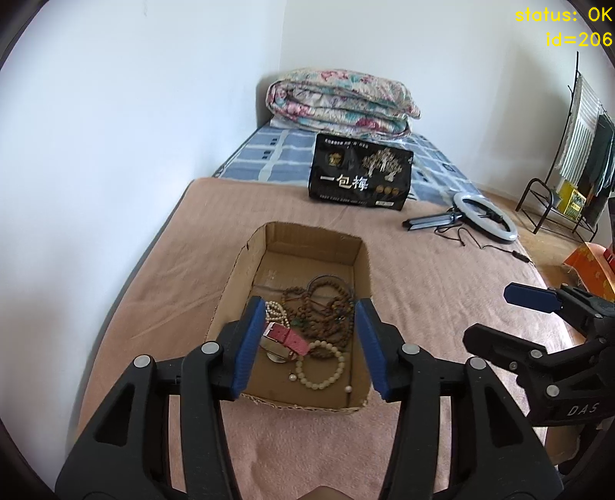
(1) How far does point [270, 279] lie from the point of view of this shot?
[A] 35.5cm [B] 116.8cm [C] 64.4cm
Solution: [A] 35.5cm
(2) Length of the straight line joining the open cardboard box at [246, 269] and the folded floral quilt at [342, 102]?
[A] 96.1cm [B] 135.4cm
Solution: [A] 96.1cm
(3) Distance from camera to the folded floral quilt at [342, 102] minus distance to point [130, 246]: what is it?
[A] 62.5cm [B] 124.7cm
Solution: [A] 62.5cm
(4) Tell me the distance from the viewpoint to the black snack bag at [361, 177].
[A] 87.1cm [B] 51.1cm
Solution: [B] 51.1cm
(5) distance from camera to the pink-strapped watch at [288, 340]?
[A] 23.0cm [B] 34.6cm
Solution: [A] 23.0cm
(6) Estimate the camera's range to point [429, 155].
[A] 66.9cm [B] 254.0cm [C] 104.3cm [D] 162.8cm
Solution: [C] 104.3cm
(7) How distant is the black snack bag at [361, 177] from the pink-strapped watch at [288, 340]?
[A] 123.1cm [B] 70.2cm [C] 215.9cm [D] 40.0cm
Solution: [D] 40.0cm
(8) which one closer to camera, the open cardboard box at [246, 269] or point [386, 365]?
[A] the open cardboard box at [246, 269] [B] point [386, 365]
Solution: [B] point [386, 365]
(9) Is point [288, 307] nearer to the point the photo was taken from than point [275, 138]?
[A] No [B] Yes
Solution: [B] Yes
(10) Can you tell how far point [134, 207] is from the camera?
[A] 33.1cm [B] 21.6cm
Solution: [A] 33.1cm
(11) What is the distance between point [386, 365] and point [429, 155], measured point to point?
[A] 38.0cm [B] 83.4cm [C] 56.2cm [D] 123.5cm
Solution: [D] 123.5cm
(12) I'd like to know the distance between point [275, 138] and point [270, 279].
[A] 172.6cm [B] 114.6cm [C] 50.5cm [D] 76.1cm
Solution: [D] 76.1cm
